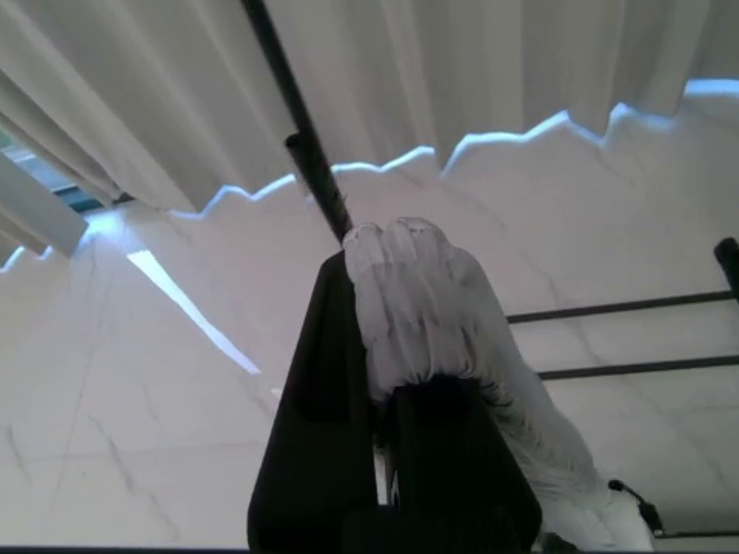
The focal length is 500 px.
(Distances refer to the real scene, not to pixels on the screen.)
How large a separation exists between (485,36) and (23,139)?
132.4 centimetres

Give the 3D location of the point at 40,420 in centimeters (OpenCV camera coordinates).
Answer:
(-98.1, 43.2, 139.4)

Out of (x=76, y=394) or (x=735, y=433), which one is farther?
(x=76, y=394)

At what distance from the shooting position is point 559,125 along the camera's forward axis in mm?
1484

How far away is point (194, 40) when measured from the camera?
1.170 m

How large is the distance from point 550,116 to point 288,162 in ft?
2.483

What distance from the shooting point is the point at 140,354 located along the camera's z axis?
143.4cm

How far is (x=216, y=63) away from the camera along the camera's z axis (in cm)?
123.3

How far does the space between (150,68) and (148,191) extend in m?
0.486

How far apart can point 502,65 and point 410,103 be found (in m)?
0.249

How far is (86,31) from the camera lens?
3.747ft

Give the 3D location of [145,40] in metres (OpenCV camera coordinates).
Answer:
(-0.538, -0.570, 1.151)

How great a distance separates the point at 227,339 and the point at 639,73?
1.282 metres

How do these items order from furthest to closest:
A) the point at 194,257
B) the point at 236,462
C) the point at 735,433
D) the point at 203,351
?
the point at 194,257
the point at 203,351
the point at 236,462
the point at 735,433

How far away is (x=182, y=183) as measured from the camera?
61.37 inches

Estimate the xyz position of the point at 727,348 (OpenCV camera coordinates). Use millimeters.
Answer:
(733, 148, 1101)

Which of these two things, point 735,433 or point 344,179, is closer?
point 735,433

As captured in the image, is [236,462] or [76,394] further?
[76,394]

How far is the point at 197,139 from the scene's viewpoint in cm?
146.6

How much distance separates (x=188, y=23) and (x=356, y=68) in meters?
0.421

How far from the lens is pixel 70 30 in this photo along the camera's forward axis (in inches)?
44.36

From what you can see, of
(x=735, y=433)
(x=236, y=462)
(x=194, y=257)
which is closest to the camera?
(x=735, y=433)

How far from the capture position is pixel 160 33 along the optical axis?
1145 mm
